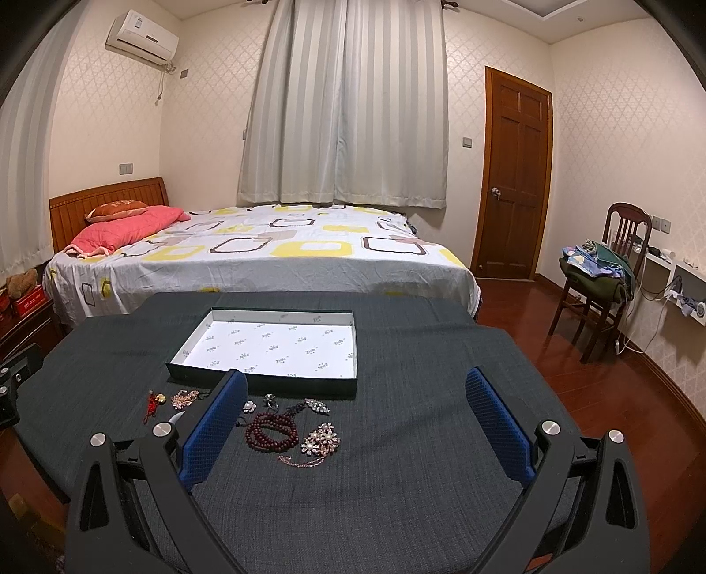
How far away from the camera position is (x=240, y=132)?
1805mm

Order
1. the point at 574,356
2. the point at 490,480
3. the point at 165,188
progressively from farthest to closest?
1. the point at 165,188
2. the point at 574,356
3. the point at 490,480

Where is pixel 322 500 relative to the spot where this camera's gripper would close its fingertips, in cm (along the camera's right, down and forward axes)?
(-3.9, 19.0, 10.6)

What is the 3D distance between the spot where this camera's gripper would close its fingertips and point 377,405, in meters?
0.280

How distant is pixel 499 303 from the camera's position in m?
1.953

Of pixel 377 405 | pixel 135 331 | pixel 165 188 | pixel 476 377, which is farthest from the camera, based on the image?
pixel 165 188

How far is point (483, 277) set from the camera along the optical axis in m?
2.402

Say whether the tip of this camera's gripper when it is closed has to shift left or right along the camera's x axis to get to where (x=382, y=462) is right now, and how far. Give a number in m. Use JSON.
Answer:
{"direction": "right", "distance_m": 0.031}

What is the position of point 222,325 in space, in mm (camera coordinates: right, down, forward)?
(-302, 66, 554)

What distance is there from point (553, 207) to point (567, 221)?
0.257m

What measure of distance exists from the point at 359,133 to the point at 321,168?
41.0cm

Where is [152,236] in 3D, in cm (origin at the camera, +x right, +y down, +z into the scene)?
(-114.5, -33.4, 117.6)

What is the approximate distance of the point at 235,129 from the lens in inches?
70.48

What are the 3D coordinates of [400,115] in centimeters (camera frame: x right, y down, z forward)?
(34.2, -140.0, 174.4)

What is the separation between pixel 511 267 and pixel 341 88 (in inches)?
88.62

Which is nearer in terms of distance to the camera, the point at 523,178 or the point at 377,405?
the point at 377,405

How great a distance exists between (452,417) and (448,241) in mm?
2136

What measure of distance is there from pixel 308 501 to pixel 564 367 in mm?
1603

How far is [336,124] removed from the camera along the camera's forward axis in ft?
5.785

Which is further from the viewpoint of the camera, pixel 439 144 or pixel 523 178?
pixel 523 178

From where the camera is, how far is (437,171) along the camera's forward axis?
6.401 ft

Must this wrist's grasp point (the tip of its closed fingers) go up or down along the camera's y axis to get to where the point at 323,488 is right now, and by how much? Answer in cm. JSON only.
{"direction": "down", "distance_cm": 18.3}

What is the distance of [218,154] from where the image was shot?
1862 millimetres

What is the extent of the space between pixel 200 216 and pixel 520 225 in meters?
2.799

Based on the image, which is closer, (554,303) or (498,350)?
(498,350)

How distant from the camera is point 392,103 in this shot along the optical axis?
1692 mm

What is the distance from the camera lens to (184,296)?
2.358ft
